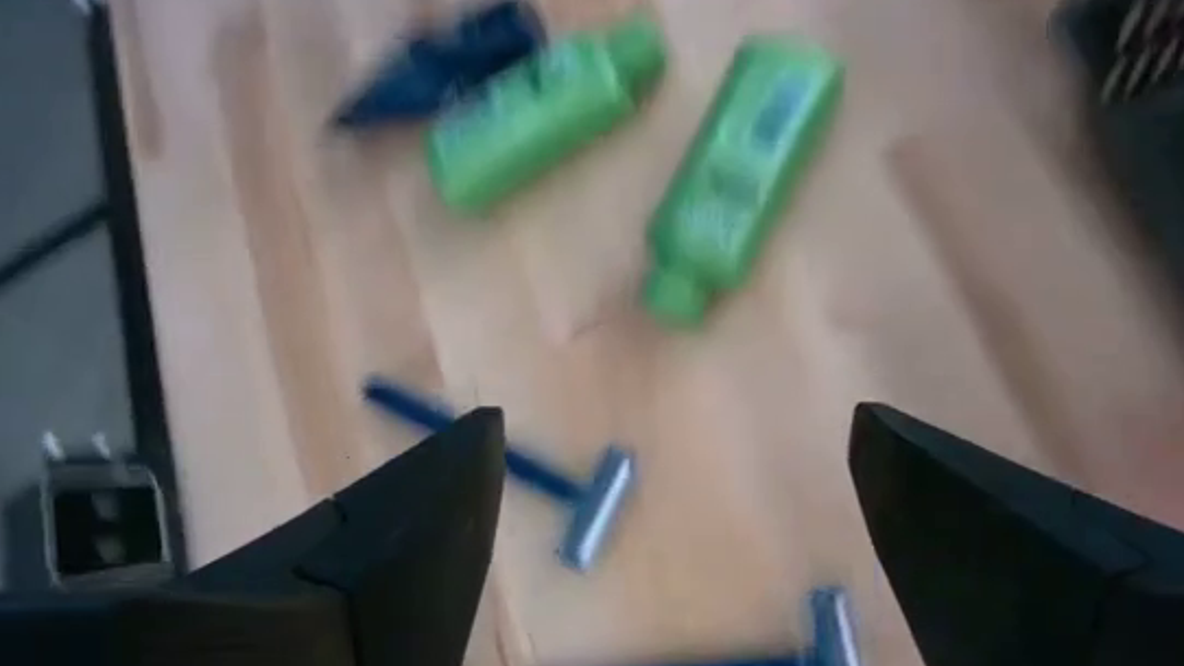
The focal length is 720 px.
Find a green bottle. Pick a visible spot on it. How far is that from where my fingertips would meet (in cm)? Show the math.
Where the fingertips would meet: at (695, 446), depth: about 10.9 cm
Green bottle: at (564, 97), depth: about 25.1 cm
Forward = object depth - fingertip depth = 25.1 - 10.9 = 14.2 cm
Right of the fingertips: about -3.2 cm
Down from the fingertips: about -9.9 cm
Straight-line distance = sqrt(forward^2 + right^2 + down^2) = sqrt(14.2^2 + (-3.2)^2 + (-9.9)^2) = 17.6 cm
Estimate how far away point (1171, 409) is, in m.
0.195
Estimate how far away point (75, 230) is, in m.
0.371
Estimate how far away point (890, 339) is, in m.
0.224
